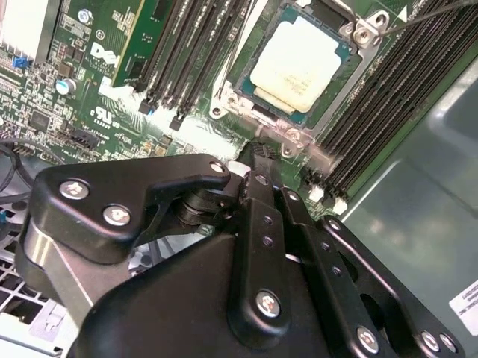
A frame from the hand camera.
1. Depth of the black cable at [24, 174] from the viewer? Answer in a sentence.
The range from the camera to the black cable at [24, 174] is 21.4 centimetres.
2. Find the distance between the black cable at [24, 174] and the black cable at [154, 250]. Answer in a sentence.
Measured in 3D, the distance from the black cable at [24, 174] to the black cable at [154, 250] is 11.4 centimetres.
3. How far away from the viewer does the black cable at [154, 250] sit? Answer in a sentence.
Relative to the camera, the black cable at [154, 250] sits at a depth of 19.6 centimetres.
